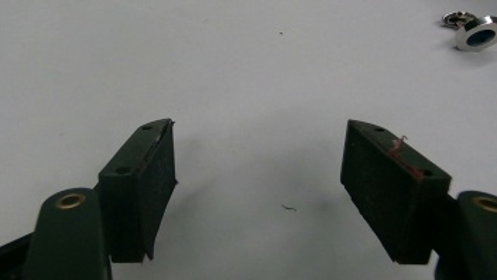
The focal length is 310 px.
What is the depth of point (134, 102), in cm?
14.0
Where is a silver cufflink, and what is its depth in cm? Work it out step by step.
Location: (480, 30)
Edge pixels: (473, 16), (473, 50)
Size in pixels = 50 − 16 = 34 px
Real size ≈ 1.6 cm
Distance = focal length × real size ÷ size in pixels = 310 × 1.6 ÷ 34 = 14.6 cm
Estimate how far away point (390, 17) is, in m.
0.170
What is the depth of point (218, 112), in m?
0.136
